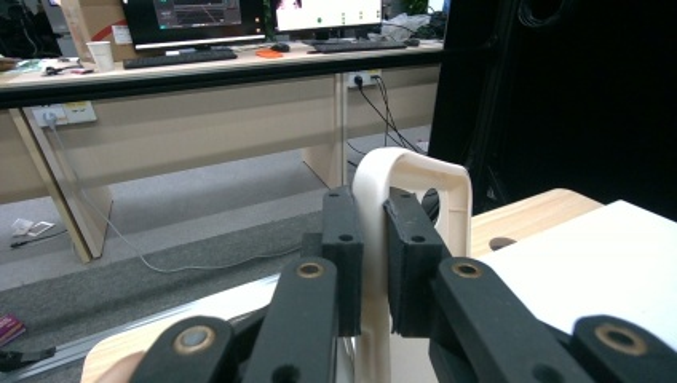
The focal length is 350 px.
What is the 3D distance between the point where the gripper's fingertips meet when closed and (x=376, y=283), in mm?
25

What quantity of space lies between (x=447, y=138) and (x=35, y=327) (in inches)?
67.41

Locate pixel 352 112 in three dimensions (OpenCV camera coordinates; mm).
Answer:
(71, -390, 1699)

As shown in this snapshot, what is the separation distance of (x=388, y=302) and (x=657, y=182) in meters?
1.233

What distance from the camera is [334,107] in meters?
1.661

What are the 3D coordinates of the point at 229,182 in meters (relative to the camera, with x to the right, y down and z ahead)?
(-0.652, -0.056, 2.082)

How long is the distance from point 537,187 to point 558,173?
10.8 centimetres

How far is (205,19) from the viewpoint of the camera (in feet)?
5.229

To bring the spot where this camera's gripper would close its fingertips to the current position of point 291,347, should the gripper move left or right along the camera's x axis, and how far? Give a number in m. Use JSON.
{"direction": "left", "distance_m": 0.016}

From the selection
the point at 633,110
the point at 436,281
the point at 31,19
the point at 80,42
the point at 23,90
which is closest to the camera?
the point at 436,281

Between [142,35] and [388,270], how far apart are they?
5.969 ft

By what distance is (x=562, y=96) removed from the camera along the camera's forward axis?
1151mm

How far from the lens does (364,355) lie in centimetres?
9.7

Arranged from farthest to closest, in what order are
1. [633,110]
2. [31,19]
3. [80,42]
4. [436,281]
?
[31,19] → [80,42] → [633,110] → [436,281]

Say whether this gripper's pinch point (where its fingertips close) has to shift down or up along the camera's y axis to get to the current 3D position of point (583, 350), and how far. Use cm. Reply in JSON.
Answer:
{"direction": "down", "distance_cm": 1.8}

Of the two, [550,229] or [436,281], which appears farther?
[550,229]

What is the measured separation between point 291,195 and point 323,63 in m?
0.974

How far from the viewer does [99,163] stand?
53.09 inches

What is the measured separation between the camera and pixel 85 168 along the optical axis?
4.378ft

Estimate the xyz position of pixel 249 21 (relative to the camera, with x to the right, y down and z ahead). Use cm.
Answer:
(-42.6, -82.9, 167.5)

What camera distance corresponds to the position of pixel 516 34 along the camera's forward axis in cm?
122.1

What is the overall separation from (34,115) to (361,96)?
1269 mm

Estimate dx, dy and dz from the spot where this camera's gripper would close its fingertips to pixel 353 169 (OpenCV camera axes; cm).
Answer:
(9.1, -14.6, 205.7)

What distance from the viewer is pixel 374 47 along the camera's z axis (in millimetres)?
1607

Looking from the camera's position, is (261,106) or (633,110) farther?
(261,106)

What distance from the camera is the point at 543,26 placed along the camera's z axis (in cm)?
112.5

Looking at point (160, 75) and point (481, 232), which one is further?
point (160, 75)
